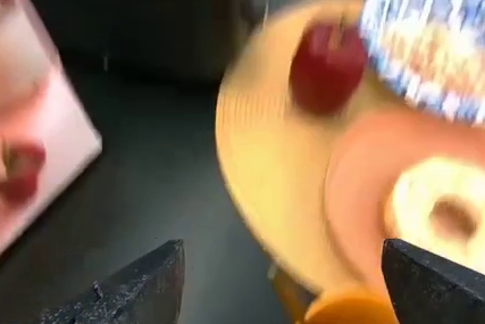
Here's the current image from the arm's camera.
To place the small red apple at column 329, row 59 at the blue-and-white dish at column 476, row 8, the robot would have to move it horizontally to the right in the image.
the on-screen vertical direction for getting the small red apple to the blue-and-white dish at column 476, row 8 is up
